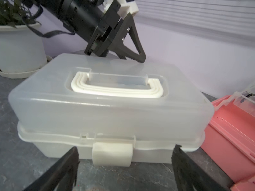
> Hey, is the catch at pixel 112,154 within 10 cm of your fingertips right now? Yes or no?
yes
